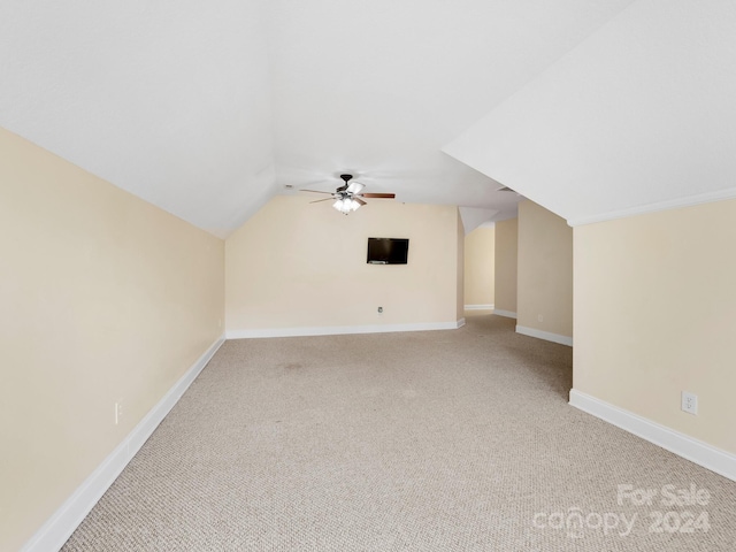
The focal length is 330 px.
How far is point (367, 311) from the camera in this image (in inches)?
251

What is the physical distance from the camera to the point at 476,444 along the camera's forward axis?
2342 millimetres

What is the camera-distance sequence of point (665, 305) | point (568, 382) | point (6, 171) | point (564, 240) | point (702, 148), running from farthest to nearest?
point (564, 240)
point (568, 382)
point (665, 305)
point (702, 148)
point (6, 171)

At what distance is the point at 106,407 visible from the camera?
189 cm

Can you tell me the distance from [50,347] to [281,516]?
1.31m

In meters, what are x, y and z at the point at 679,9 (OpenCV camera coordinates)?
(1.33, -1.14, 1.41)

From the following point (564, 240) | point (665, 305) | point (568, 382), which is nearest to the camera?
point (665, 305)

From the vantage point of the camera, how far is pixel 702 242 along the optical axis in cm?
214

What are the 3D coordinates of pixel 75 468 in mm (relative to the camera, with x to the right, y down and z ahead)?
(-1407, 926, 1592)

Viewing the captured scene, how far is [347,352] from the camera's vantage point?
16.0 ft

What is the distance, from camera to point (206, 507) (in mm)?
1691

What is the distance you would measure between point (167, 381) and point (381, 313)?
161 inches

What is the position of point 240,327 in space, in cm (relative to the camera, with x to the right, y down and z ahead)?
(-224, 90, 584)

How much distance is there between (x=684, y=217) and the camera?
223cm

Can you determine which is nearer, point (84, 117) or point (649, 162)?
point (84, 117)

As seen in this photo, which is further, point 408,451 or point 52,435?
point 408,451

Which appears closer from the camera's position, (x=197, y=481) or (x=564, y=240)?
(x=197, y=481)

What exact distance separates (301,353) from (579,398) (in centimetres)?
338

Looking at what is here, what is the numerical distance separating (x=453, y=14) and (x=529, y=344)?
5.04m

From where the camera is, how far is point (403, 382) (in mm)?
3607

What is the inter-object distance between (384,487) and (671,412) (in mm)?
2059

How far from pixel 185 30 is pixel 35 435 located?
1.79 metres

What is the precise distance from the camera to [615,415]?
2.64m
